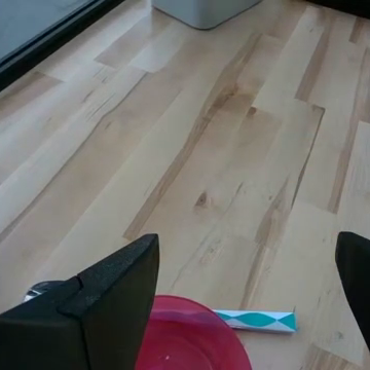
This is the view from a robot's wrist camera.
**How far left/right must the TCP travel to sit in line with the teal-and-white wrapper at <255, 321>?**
Right: 0.7 in.

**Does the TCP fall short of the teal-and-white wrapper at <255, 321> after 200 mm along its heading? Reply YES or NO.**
NO.

